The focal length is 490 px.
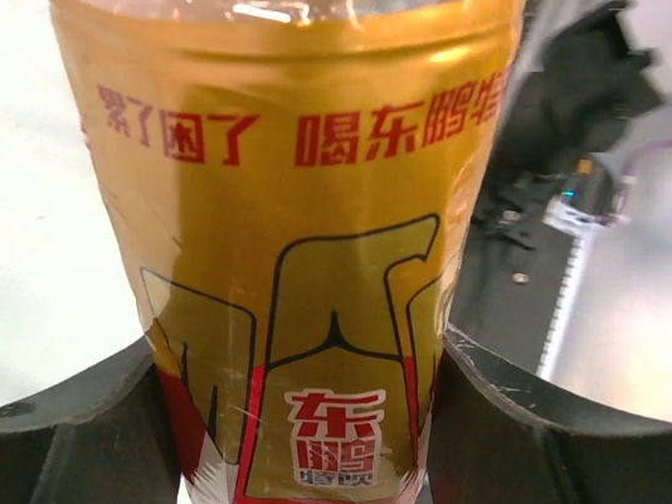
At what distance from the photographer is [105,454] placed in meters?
0.076

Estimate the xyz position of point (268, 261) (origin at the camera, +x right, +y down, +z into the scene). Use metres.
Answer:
(-0.010, 0.001, 0.072)

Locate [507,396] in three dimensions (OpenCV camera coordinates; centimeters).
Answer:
(2.8, 2.4, 8.1)

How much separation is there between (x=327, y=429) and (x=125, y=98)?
0.224 feet

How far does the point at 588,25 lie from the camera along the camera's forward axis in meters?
0.361

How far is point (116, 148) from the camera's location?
0.223ft

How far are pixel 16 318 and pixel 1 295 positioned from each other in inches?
0.81

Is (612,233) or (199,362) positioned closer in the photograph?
(199,362)

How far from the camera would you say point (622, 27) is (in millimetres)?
345

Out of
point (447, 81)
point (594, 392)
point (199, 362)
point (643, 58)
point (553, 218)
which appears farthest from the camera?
point (553, 218)

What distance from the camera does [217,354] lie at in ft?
0.277

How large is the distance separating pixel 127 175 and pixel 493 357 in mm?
78

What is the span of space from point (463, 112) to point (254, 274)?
0.037m

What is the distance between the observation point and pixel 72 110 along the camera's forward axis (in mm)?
397

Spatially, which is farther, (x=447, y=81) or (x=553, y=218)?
(x=553, y=218)

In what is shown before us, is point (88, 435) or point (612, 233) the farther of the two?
point (612, 233)

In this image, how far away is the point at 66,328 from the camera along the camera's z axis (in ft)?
1.108

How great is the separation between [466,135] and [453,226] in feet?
0.050

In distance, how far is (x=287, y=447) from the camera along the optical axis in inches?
3.87

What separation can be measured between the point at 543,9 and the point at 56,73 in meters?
0.531

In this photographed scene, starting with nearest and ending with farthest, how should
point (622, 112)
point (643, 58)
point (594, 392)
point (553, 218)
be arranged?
1. point (643, 58)
2. point (622, 112)
3. point (594, 392)
4. point (553, 218)

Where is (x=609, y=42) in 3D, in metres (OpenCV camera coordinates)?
(0.191, -0.146, 0.350)

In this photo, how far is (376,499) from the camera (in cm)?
11.3
